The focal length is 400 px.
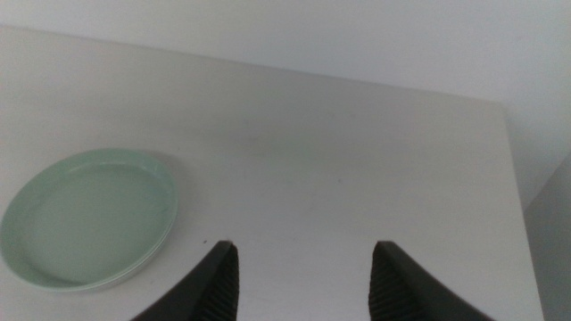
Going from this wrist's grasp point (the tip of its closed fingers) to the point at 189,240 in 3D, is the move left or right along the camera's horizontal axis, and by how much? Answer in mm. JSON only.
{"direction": "left", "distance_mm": 117}

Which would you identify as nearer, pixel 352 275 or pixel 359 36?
pixel 352 275

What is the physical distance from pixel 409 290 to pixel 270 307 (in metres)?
0.35

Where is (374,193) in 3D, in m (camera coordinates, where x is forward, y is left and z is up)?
(0.526, -0.115, -0.044)

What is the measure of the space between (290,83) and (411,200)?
0.28 metres

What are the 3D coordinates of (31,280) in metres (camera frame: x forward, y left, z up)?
(0.400, 0.251, -0.119)

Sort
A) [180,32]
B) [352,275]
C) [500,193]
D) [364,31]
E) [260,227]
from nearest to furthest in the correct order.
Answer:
[352,275]
[260,227]
[500,193]
[364,31]
[180,32]

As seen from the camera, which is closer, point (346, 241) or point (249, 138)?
point (346, 241)

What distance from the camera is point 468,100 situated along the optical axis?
0.66 m

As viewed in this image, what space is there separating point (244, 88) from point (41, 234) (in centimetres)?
35.0

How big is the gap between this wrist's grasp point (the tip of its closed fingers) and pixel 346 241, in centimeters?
36.6

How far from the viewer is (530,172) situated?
2.391 ft

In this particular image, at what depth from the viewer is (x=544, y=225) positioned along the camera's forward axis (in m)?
0.73

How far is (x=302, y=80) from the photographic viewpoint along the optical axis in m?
0.68

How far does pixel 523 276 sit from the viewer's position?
454mm

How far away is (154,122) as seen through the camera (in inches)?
22.81

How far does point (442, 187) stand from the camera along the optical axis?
0.54 meters

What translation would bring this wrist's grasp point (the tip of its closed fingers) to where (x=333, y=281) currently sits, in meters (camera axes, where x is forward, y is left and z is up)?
(0.320, -0.045, -0.100)

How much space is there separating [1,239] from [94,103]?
0.23 m

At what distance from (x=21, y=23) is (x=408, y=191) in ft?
2.28

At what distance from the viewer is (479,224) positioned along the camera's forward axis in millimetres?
500

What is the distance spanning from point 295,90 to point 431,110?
0.22 m

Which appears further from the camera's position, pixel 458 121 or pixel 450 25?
pixel 458 121

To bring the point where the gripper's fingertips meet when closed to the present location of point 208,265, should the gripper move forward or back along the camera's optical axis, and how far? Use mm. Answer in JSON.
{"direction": "back", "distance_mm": 21}

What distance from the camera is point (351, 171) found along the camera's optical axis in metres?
0.55

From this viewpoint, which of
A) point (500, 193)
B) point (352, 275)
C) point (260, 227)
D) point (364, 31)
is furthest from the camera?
point (364, 31)

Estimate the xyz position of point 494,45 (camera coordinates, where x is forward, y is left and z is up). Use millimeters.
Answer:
(577, -297, 163)
